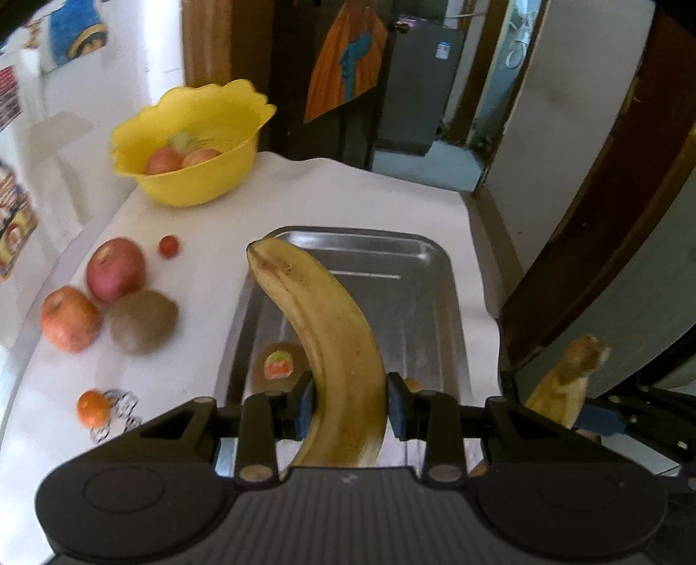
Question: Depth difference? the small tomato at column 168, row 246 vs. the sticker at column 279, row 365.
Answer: About 9.6 cm.

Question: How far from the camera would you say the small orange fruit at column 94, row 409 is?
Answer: About 18.7 cm.

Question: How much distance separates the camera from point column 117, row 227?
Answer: About 33.4 cm.

